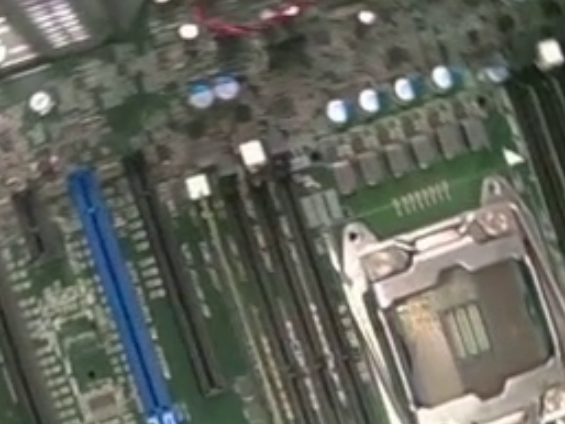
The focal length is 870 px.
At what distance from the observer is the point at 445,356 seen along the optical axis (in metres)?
0.317

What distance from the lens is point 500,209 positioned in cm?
32.2

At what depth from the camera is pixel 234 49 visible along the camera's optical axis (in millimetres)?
321

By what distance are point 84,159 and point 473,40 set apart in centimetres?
15.1

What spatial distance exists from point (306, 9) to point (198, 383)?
0.143 meters

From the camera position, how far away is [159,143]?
0.317 meters

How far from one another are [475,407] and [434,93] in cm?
11.8

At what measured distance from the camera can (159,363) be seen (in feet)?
1.025

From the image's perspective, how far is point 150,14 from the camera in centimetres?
32.1

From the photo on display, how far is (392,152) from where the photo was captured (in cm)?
31.7

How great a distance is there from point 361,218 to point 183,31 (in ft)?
0.305

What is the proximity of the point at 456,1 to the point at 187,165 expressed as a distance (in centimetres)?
11.9

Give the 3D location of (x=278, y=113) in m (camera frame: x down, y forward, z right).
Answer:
(-0.036, 0.321, -0.002)

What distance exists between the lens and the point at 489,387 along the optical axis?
1.042 ft

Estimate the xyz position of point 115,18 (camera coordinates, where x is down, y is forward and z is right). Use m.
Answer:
(-0.070, 0.318, -0.061)

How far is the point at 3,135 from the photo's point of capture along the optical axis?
0.314m

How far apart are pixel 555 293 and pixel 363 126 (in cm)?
9.5

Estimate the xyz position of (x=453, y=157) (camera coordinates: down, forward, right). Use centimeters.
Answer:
(-2.0, 32.4, 6.4)
